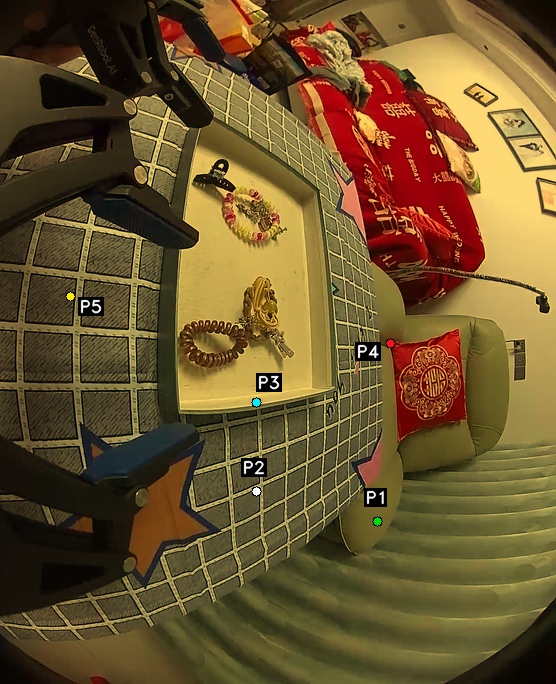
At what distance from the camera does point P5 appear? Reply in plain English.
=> Seen from the camera, point P5 lies at a depth of 14.6 cm.
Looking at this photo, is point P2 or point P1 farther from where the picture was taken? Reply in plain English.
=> Of point P2 and point P1, the one farther from the camera is point P1.
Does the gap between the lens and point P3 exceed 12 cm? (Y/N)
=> Y.
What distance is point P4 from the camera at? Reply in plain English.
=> By my estimate, point P4 is 95.1 cm from the camera.
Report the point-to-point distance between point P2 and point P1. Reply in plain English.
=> A string stretched from point P2 to point P1 would measure 70.9 cm.
